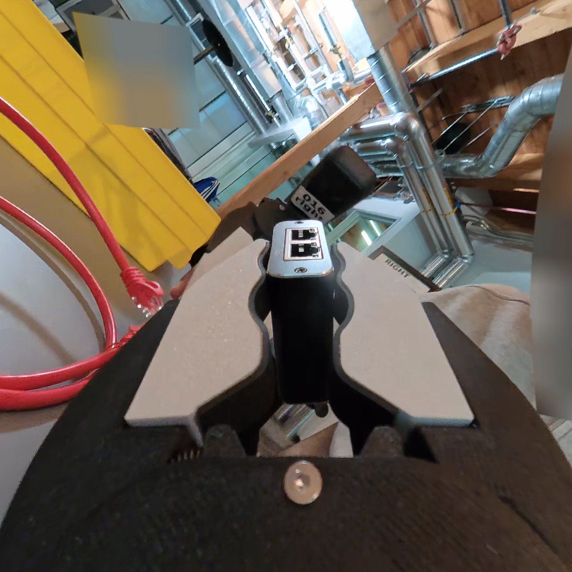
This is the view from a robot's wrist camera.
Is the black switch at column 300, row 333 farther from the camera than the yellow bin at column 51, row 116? no
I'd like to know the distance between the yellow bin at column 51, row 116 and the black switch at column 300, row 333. That's roughly 338 millimetres.
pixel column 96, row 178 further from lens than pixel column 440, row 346 yes
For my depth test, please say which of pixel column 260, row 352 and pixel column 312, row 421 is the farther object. My answer is pixel column 312, row 421.
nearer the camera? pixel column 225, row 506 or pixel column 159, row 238 That's pixel column 225, row 506.
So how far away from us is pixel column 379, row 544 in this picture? That's 45 millimetres.
